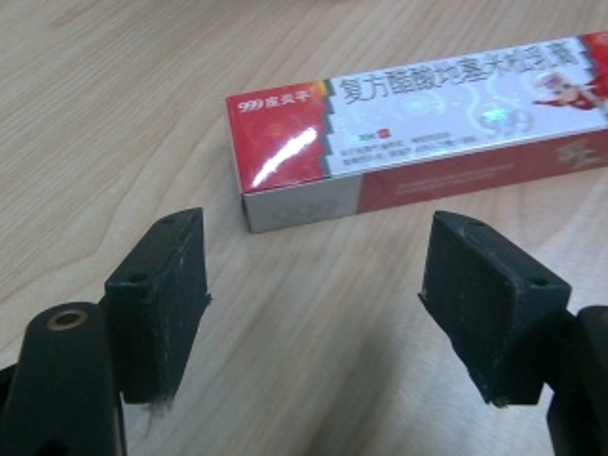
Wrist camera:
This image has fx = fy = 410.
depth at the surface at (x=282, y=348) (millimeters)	120
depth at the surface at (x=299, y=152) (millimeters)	124
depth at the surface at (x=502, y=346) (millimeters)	74
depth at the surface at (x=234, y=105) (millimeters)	132
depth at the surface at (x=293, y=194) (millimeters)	123
